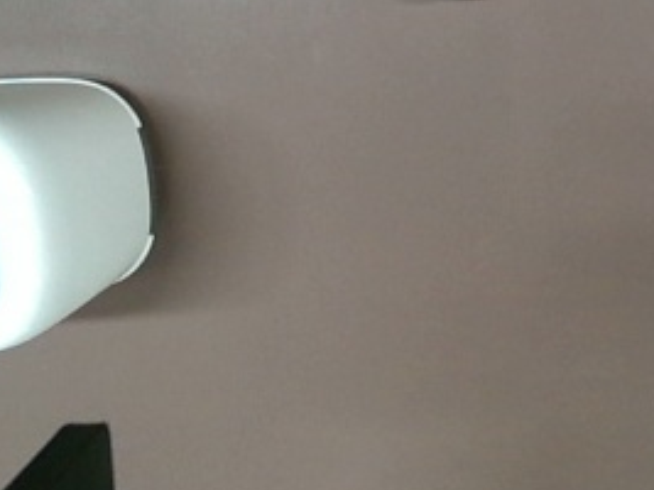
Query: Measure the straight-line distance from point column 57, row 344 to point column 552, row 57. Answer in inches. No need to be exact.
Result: roughly 15 in
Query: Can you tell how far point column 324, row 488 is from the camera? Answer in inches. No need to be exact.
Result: It's about 26 in away.
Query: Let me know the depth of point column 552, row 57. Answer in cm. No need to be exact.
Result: Estimated at 58 cm.
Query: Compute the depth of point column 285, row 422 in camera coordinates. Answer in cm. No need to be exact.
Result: Estimated at 67 cm.
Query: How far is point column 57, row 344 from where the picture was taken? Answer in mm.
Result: The camera is 677 mm from point column 57, row 344.
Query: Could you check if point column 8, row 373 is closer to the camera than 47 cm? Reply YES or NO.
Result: NO
